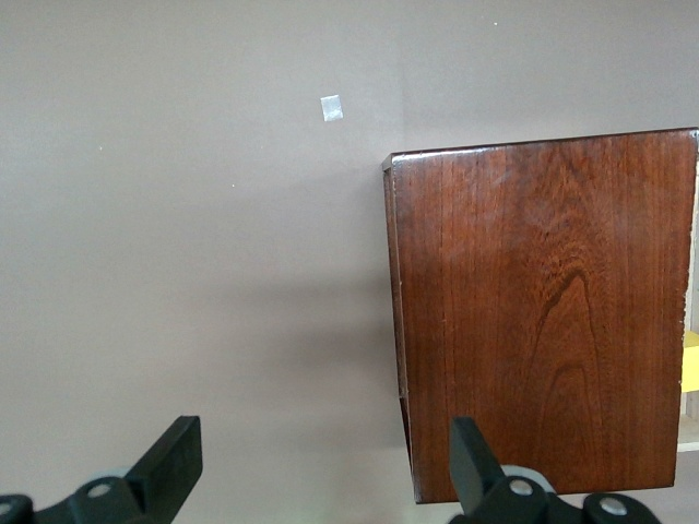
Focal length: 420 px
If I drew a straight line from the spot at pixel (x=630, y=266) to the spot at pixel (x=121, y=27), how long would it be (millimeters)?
639 millimetres.
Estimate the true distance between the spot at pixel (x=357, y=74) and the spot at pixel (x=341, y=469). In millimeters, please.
569 millimetres.
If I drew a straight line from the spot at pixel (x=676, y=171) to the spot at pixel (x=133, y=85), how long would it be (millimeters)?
610 millimetres.
